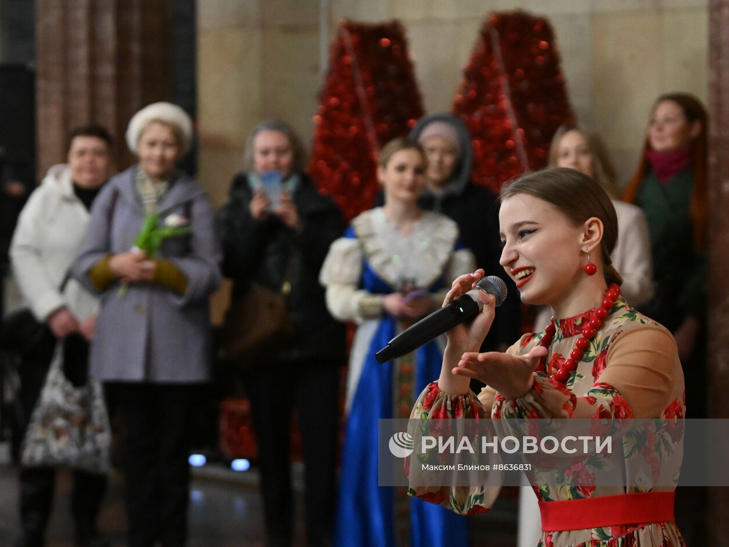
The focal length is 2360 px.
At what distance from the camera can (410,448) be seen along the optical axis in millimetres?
4324

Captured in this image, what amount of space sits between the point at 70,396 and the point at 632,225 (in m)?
2.48

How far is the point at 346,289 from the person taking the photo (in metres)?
8.99

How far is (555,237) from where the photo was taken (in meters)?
4.10

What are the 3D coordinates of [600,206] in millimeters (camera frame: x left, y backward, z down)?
(-417, -4170, -119)

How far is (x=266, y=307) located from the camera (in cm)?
956

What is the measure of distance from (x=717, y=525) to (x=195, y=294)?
223cm

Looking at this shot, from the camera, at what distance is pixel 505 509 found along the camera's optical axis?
11.2m

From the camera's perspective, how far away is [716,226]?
8.94m

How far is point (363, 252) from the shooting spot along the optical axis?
9.05 metres

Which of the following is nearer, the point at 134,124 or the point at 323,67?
the point at 134,124

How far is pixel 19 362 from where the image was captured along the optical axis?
10.3m

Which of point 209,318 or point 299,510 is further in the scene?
point 299,510

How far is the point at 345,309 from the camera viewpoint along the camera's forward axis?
29.2ft

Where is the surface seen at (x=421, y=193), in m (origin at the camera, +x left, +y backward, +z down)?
(-0.23, -9.71, -0.33)

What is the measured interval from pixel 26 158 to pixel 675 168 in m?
4.20

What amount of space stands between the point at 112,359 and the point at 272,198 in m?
0.97

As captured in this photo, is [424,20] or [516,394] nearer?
[516,394]

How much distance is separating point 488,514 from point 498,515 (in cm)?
7

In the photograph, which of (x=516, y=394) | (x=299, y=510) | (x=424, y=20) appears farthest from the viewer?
(x=424, y=20)

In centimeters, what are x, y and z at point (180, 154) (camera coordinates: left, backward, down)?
(76, -982, -50)

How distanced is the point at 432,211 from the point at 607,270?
16.9ft

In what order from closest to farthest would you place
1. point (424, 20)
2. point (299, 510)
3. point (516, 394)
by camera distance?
point (516, 394), point (299, 510), point (424, 20)
